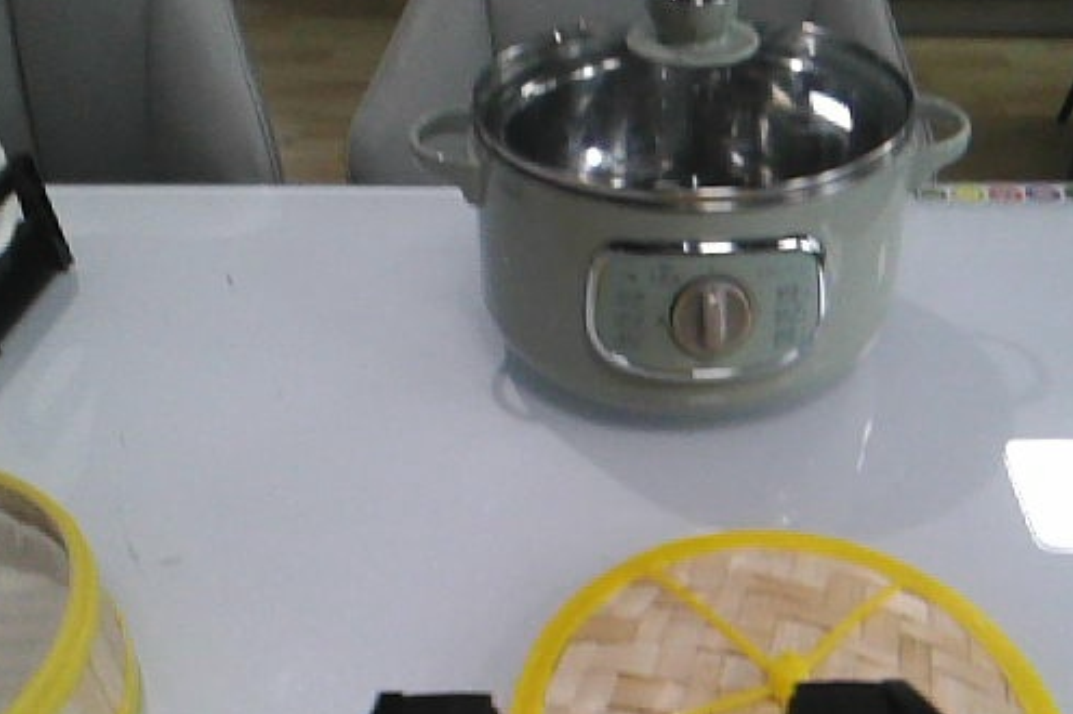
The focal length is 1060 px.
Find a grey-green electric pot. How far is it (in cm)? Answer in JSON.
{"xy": [615, 219], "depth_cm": 50.2}
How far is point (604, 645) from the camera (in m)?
0.44
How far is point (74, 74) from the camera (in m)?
0.89
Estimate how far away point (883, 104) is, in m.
0.56
